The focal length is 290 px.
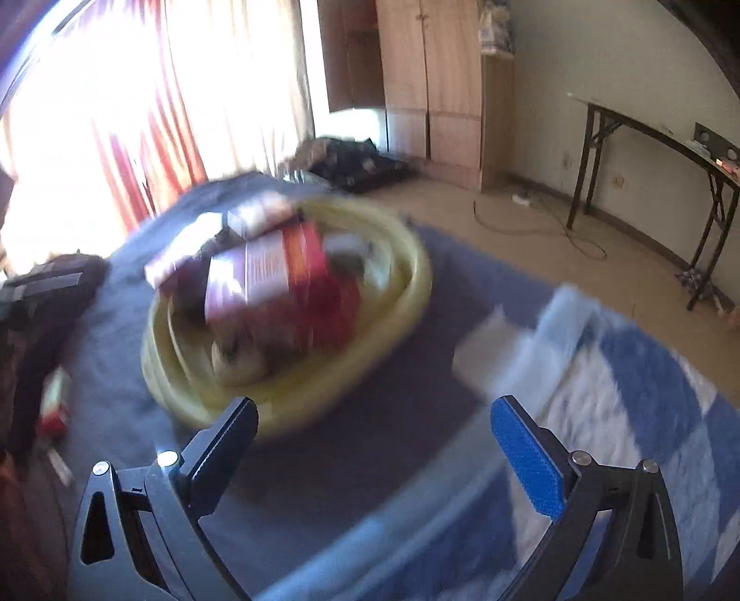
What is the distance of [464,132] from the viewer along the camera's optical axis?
1247 millimetres

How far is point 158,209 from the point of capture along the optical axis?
1.28m

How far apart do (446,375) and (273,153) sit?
185.3 cm

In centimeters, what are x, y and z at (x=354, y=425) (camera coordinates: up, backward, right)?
(-7.6, -19.5, -0.8)

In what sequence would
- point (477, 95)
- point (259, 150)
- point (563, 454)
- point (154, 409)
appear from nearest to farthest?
point (563, 454)
point (154, 409)
point (477, 95)
point (259, 150)

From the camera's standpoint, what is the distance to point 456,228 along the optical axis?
4.015 ft

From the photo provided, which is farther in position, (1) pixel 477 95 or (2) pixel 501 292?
(1) pixel 477 95

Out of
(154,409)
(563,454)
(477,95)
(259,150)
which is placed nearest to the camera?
(563,454)

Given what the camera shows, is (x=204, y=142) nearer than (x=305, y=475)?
No

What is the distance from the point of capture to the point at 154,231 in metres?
0.51

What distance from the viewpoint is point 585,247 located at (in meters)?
1.07

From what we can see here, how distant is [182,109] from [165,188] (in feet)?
1.57

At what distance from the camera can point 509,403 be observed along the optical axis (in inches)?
3.62

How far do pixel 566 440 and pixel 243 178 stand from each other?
30.72 inches

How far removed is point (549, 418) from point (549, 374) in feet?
0.12

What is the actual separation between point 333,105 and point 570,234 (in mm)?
1556

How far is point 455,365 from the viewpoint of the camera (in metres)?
0.21

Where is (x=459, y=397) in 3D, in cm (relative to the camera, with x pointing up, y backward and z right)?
(-5.6, -19.4, 6.6)

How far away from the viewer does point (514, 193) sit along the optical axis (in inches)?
56.20

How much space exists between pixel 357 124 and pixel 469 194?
35.99 inches

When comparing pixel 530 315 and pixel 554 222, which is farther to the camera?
pixel 554 222

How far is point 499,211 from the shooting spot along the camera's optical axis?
4.301 ft

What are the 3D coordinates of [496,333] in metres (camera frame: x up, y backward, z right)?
(-0.012, -0.223, 0.108)
